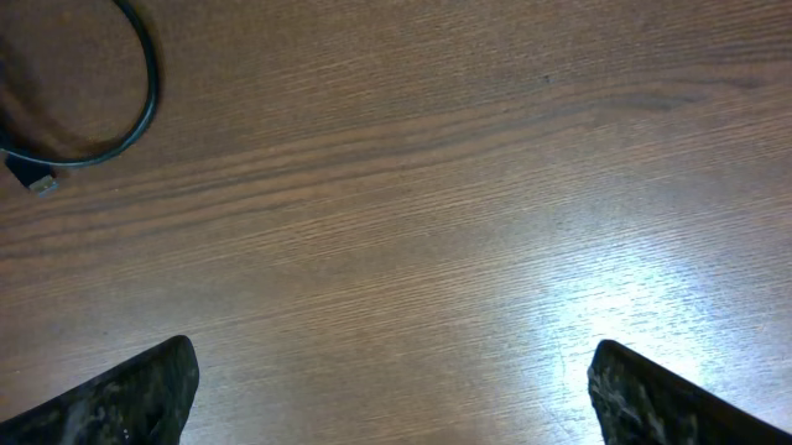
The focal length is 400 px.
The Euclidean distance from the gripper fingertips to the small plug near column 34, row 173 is 0.272m.
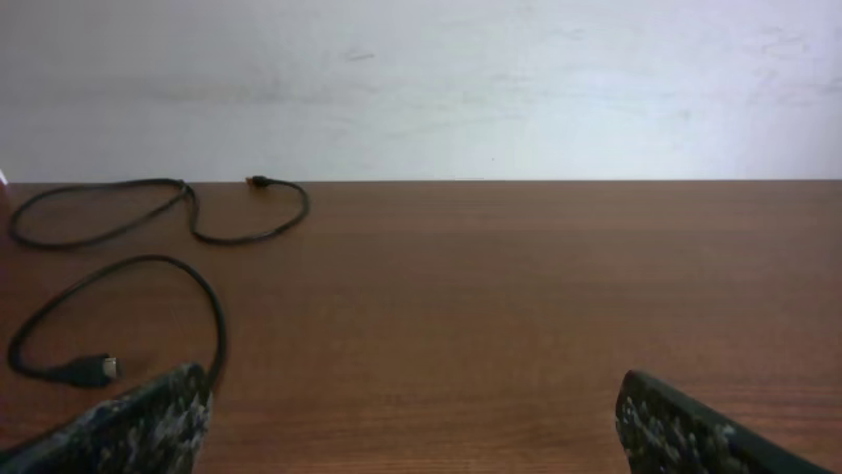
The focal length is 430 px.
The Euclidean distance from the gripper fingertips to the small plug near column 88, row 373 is 0.309m.
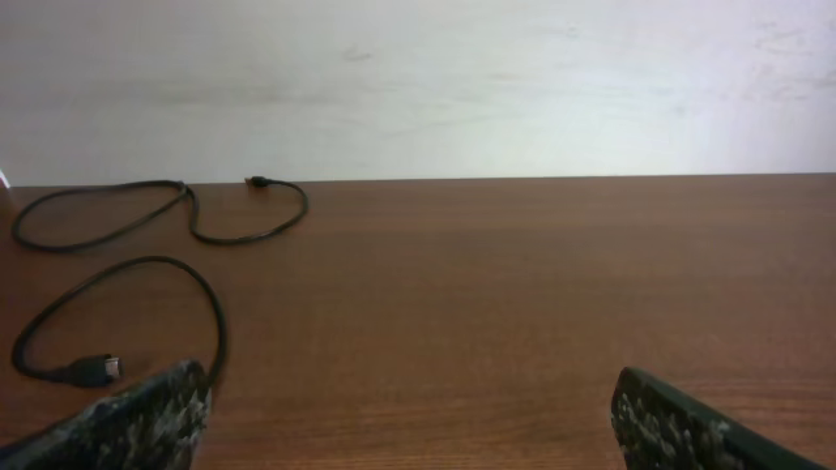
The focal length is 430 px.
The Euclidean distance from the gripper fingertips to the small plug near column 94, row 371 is 0.307m.
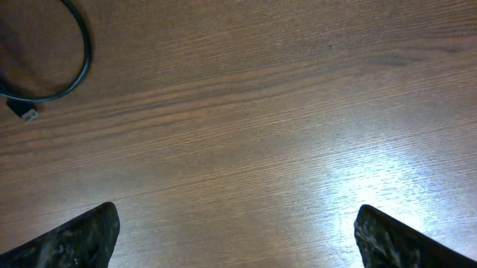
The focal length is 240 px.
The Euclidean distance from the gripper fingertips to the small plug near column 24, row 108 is 0.270m.
